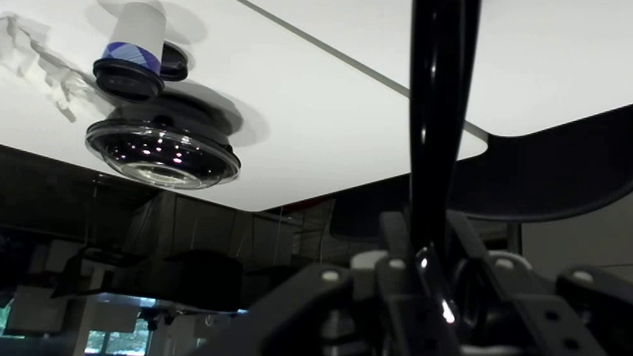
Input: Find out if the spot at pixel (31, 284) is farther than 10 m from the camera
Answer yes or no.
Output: no
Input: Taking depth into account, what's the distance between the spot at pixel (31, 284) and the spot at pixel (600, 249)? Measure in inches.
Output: 215.2 in
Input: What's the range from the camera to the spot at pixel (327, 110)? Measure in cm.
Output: 77.9 cm
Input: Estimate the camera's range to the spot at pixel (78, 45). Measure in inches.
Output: 26.8 in
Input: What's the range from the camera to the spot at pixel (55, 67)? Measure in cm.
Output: 72.9 cm
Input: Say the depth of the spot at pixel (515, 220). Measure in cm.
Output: 102.4 cm
